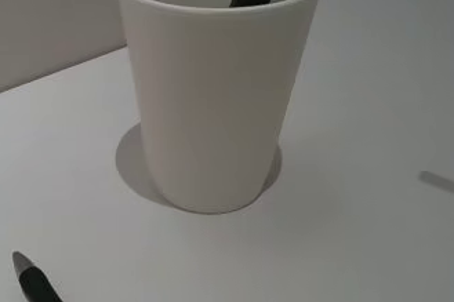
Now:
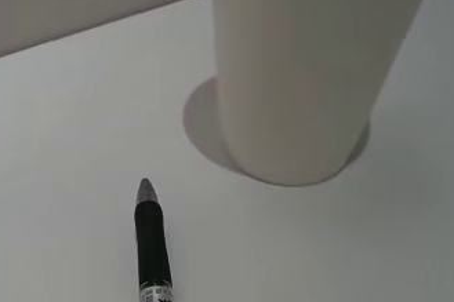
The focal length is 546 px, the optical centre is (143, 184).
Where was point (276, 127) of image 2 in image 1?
[194, 163]
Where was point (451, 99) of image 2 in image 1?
[350, 129]
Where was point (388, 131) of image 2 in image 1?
[296, 160]
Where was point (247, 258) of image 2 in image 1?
[177, 281]
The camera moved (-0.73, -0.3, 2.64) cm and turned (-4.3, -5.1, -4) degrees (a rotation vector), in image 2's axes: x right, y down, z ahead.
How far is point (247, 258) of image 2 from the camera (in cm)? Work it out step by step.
Match in image 1: (177, 281)
Lens distortion: small
Without the rotation = (177, 281) rotated by (4.3, 5.1, 4) degrees = (220, 244)
Disparity in x = 220 - 247 = -27 px
Pixels from centre = 220 - 143 = 77 px
Depth = (focal length × move right - pixels from centre × move ahead) / disparity = (546 × (-0.73) - 77 × 2.64) / (-27) = (-398.58 - 203.28) / (-27) = -601.86 / (-27) = 22.3 cm
